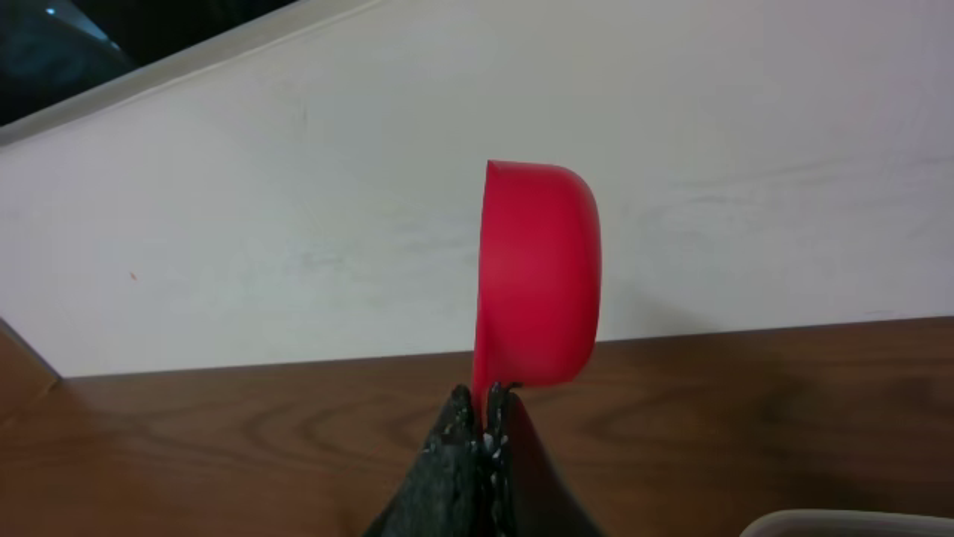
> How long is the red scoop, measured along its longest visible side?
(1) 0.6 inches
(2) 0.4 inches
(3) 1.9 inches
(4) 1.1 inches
(3)
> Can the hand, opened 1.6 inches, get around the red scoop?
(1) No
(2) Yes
(2)
